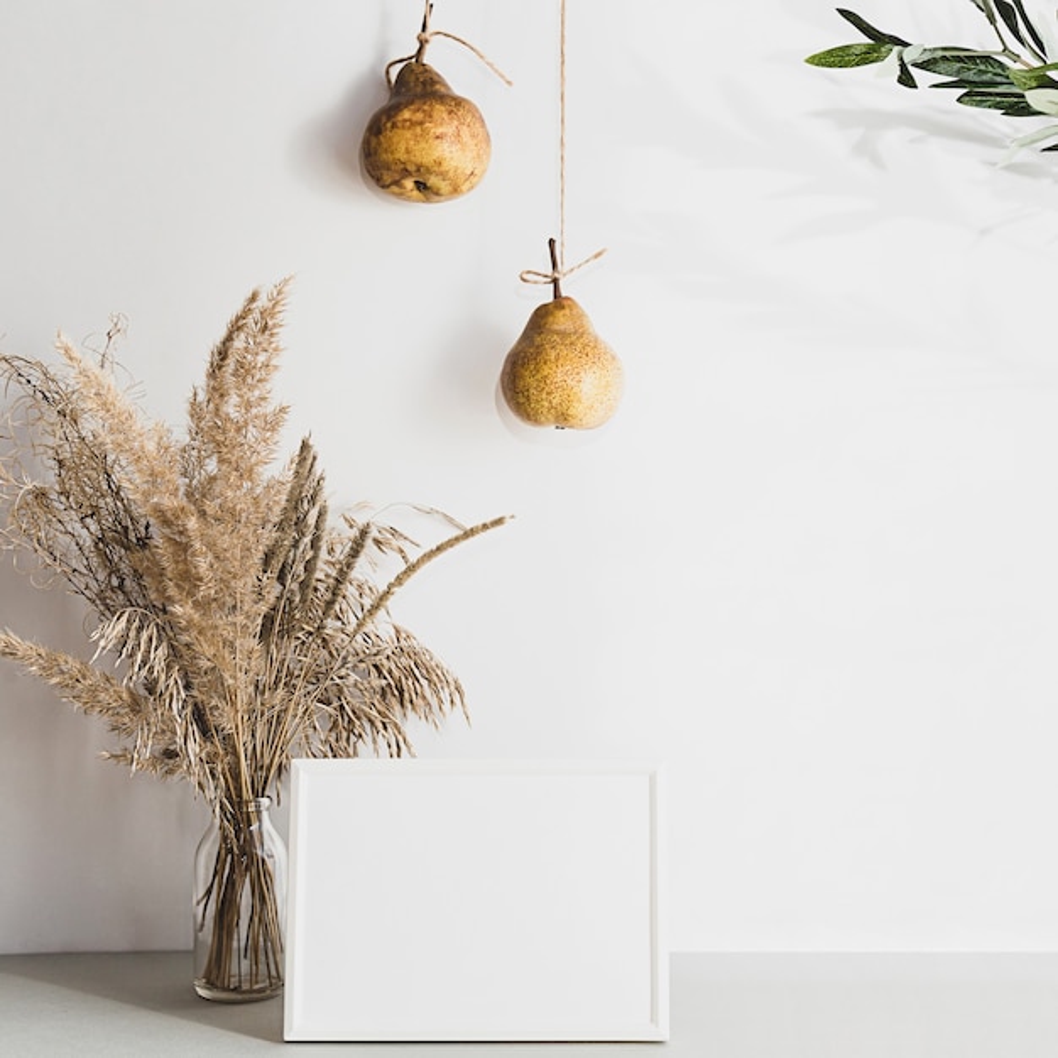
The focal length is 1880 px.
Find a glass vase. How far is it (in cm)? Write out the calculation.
Pixel: (240, 906)
Edge pixels: (235, 1001), (244, 803)
Span in the image = sqrt((244 - 235)**2 + (1001 - 803)**2) = 198 px
Actual span ~ 11.6 cm
Depth = focal length * actual span / span in the image = 1880 * 11.6 / 198 = 110.1 cm
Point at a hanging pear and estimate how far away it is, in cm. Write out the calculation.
Pixel: (561, 367)
Edge pixels: (550, 242), (572, 428)
Span in the image = sqrt((572 - 550)**2 + (428 - 242)**2) = 187 px
Actual span ~ 11.5 cm
Depth = focal length * actual span / span in the image = 1880 * 11.5 / 187 = 115.6 cm
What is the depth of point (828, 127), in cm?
123.1
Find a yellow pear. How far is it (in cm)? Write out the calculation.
Pixel: (425, 139)
Edge pixels: (409, 61), (440, 201)
Span in the image = sqrt((440 - 409)**2 + (201 - 61)**2) = 143 px
Actual span ~ 8.9 cm
Depth = focal length * actual span / span in the image = 1880 * 8.9 / 143 = 117.0 cm
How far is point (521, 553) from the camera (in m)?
1.216
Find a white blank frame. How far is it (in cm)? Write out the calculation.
Pixel: (474, 901)
Edge pixels: (291, 898), (659, 908)
Span in the image = sqrt((659 - 291)**2 + (908 - 898)**2) = 368 px
Actual span ~ 20.9 cm
Depth = focal length * actual span / span in the image = 1880 * 20.9 / 368 = 106.8 cm
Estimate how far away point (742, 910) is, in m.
1.210
